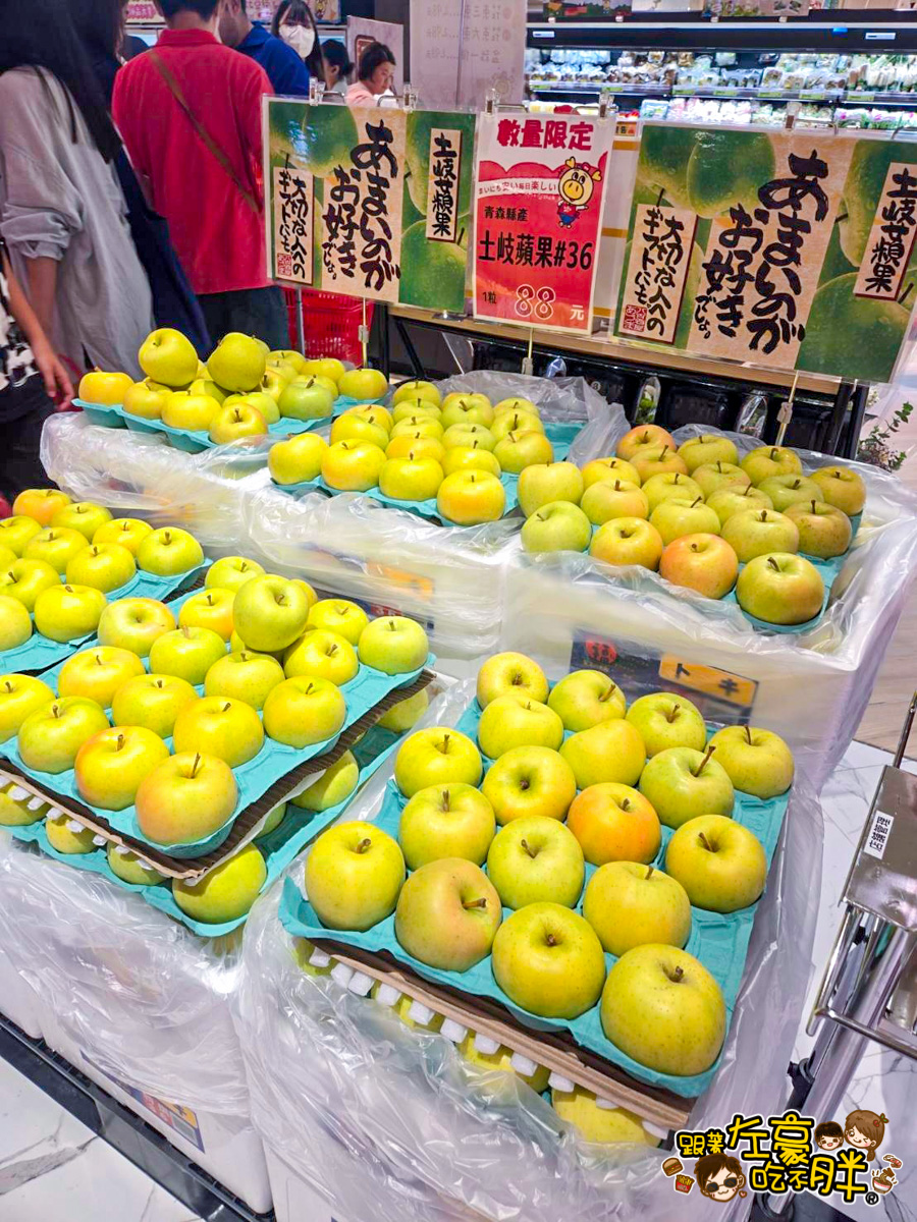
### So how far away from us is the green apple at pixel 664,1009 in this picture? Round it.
69 cm

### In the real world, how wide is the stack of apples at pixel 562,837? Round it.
35 cm

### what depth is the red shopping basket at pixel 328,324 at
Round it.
247 cm

